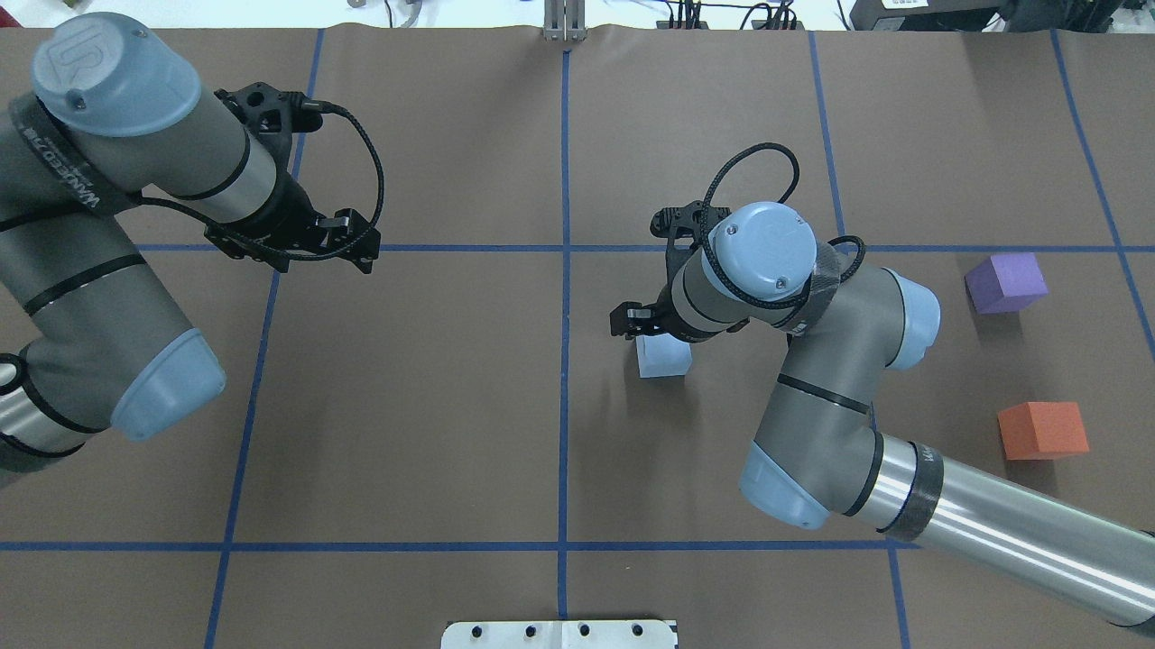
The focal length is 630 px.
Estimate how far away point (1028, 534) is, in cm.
47.0
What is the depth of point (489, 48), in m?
1.026
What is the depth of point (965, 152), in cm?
97.1
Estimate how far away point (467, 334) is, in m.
0.853
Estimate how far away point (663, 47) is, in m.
1.031
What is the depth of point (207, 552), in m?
0.749
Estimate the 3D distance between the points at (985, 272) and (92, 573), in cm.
117.2
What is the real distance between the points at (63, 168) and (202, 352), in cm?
13.8
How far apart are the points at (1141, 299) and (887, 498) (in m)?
0.693
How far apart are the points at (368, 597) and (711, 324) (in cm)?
50.9
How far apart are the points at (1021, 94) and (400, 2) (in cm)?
108.9
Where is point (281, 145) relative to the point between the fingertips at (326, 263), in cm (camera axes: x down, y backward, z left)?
-8.3, 15.3, -2.4
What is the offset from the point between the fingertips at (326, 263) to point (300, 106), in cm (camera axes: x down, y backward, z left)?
-12.3, 13.1, -3.0
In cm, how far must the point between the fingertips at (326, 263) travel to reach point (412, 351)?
20.3
